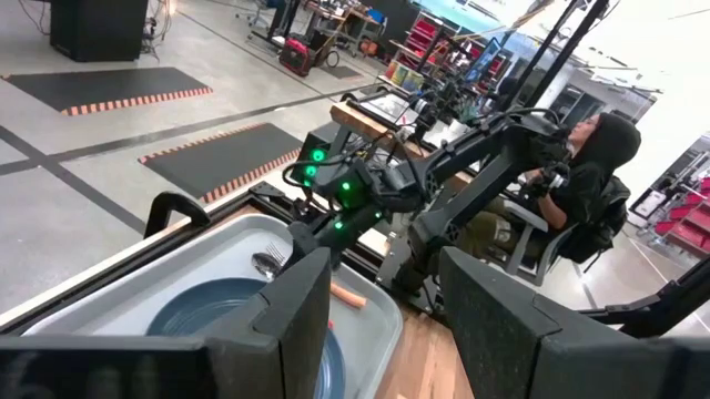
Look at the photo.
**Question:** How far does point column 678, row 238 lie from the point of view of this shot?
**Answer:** 4.50 metres.

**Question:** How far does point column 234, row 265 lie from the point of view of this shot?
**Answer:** 0.59 metres.

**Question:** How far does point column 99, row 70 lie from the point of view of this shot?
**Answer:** 2.73 metres.

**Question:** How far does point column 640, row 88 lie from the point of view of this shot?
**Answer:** 3.93 metres.

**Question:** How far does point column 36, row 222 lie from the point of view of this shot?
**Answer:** 1.48 metres.

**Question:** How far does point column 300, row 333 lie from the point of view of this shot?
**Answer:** 0.07 metres.

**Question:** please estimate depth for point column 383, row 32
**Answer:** 4.91 metres.

